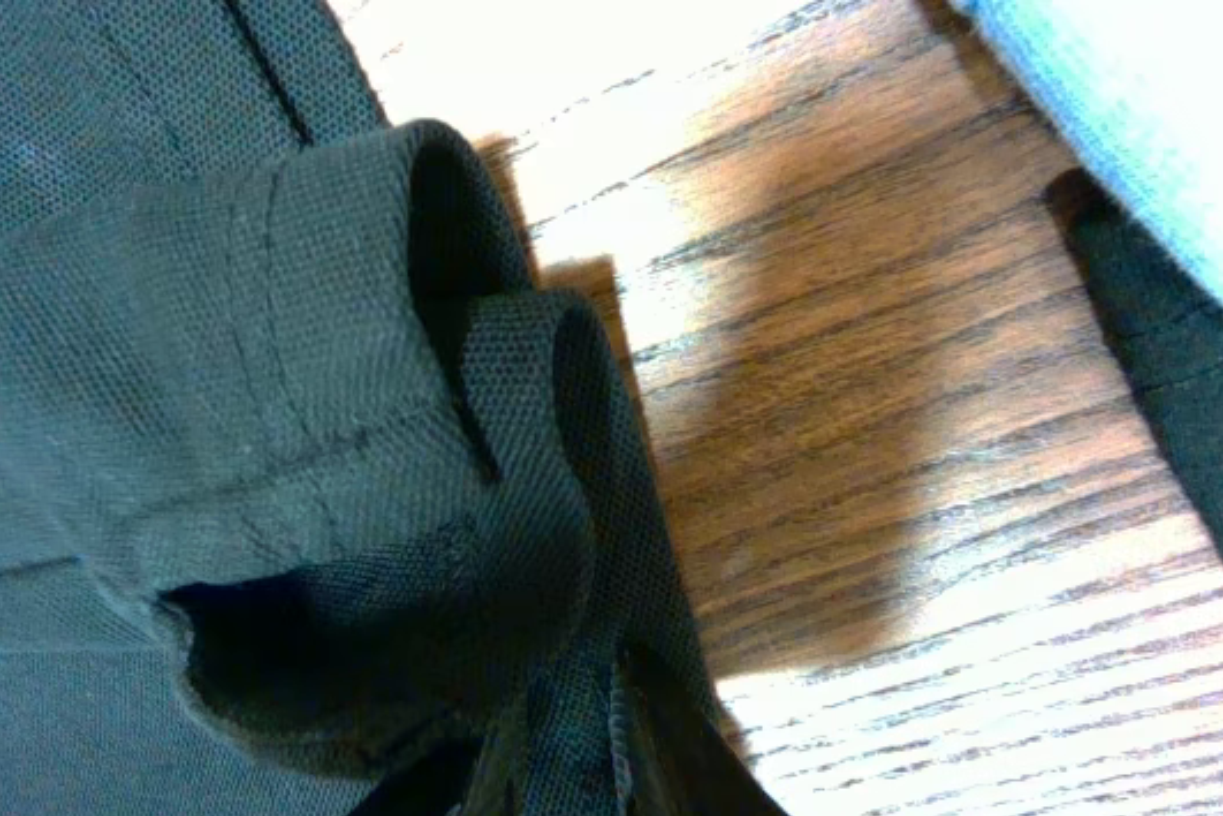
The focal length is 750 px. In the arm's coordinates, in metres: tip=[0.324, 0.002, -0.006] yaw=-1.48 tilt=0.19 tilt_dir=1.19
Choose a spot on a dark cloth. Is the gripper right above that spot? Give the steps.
Dark cloth: at (242, 476)
Going straight down, the gripper lands at: (565, 686)
Gap right in the image ≈ -0.032 m
Gap up in the image ≈ 0.032 m
Image right, in the arm's axes = (cos(yaw), sin(yaw)) = (cos(-1.48), sin(-1.48)) = (0.091, -0.996)
Image up, in the arm's axes = (-sin(yaw), cos(yaw)) = (0.996, 0.091)
Move = gap right × image right + gap up × image up = -0.032 × (0.091, -0.996) + 0.032 × (0.996, 0.091) = (0.029, 0.035) m
New position = tip + move = (0.324, 0.002) + (0.029, 0.035) = (0.353, 0.037) m
Length of the move = √(0.029² + 0.035²) = 0.045 m
Lined up (within 0.02 m)? 0.045 ≥ 0.02, so no
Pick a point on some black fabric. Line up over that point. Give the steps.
Black fabric: at (1221, 381)
Going straight down, the gripper lands at: (565, 686)
Gap right in the image ≈ 0.063 m
Gap up in the image ≈ 0.043 m
Image right, in the arm's axes = (cos(yaw), sin(yaw)) = (cos(-1.48), sin(-1.48)) = (0.091, -0.996)
Image up, in the arm's axes = (-sin(yaw), cos(yaw)) = (0.996, 0.091)
Move = gap right × image right + gap up × image up = 0.063 × (0.091, -0.996) + 0.043 × (0.996, 0.091) = (0.049, -0.059) m
New position = tip + move = (0.324, 0.002) + (0.049, -0.059) = (0.373, -0.057) m
Length of the move = √(0.049² + (-0.059)²) = 0.077 m
Lined up before the move (within 0.02 m)? 0.077 ≥ 0.02, so no
